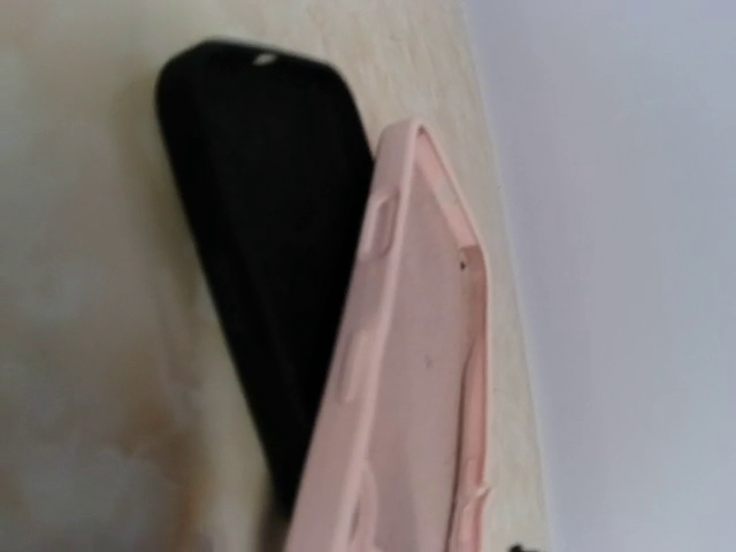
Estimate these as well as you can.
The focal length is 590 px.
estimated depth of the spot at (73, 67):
93 millimeters
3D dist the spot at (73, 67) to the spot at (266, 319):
59 millimeters
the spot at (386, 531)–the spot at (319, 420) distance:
34 millimeters
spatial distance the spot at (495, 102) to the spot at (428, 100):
168 millimeters
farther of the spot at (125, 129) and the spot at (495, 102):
the spot at (495, 102)
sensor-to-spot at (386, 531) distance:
121 millimeters
